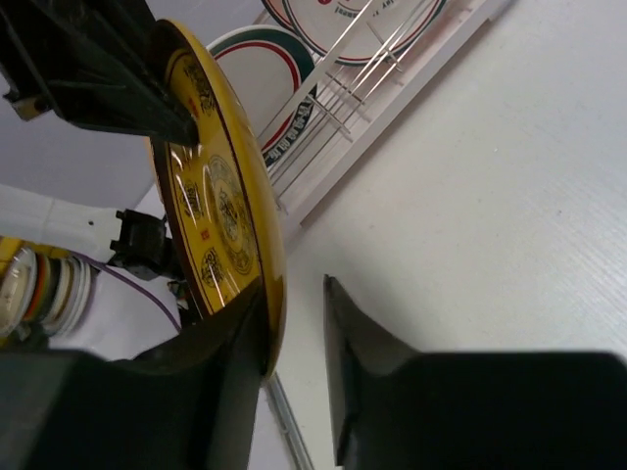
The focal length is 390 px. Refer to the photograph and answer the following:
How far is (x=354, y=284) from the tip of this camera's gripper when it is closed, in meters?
0.296

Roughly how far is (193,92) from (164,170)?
7.1 cm

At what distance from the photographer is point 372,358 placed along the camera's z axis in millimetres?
71

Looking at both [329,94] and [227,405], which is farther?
[329,94]

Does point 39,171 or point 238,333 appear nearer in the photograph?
point 238,333

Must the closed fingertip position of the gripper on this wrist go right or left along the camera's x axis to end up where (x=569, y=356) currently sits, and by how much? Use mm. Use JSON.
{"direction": "right", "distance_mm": 29}

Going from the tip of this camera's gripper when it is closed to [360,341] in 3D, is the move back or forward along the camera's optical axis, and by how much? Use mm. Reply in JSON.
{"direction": "back", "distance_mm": 66}

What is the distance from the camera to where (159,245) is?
55.3 cm

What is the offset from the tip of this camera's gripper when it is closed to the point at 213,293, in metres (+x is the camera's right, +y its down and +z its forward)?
(-0.051, 0.013, 0.068)

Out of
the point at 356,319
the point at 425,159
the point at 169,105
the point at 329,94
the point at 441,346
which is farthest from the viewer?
the point at 329,94

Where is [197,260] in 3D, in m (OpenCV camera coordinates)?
(-0.069, 0.012, 0.226)

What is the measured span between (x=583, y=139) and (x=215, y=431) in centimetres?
38.9

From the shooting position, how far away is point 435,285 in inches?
14.88

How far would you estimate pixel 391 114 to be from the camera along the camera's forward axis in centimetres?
44.8

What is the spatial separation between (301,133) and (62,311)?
27.58 inches

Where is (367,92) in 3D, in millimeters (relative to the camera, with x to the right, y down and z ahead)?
(72, -197, 508)

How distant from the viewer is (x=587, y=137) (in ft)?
1.092

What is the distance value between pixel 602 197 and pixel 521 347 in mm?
140

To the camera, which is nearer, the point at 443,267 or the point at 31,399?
the point at 31,399

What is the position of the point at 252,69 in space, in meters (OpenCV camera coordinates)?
(-0.069, -0.194, 0.431)

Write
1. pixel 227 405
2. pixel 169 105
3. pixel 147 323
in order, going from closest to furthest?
pixel 227 405, pixel 169 105, pixel 147 323

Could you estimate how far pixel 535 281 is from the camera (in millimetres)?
323

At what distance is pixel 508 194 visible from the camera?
0.360m

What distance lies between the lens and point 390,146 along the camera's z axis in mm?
469

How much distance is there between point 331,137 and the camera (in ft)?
1.733

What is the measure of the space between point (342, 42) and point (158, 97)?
0.243 m

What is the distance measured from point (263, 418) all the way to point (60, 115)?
0.386 m
